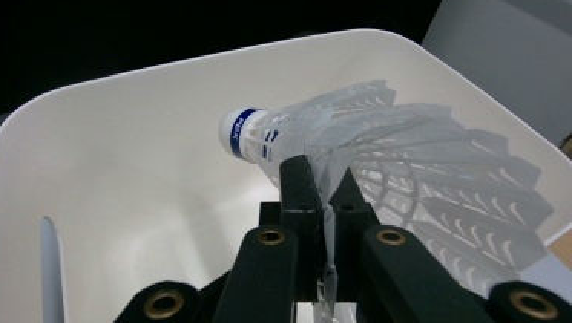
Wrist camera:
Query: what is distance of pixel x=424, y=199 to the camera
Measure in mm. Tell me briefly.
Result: The distance between the lens and pixel x=424, y=199 is 137 mm.
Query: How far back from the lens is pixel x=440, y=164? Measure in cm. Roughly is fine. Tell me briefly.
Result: The camera is separated from pixel x=440, y=164 by 15 cm.
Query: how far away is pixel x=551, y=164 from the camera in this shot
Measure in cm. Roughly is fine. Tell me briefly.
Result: Pixel x=551, y=164 is at a depth of 18 cm.
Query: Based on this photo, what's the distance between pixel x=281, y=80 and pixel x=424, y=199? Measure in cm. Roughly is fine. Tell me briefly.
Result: The straight-line distance between pixel x=281, y=80 and pixel x=424, y=199 is 15 cm.
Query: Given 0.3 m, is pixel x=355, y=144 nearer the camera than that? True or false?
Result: true
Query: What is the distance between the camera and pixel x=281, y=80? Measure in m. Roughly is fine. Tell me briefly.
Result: Looking through the camera, pixel x=281, y=80 is about 0.25 m away.
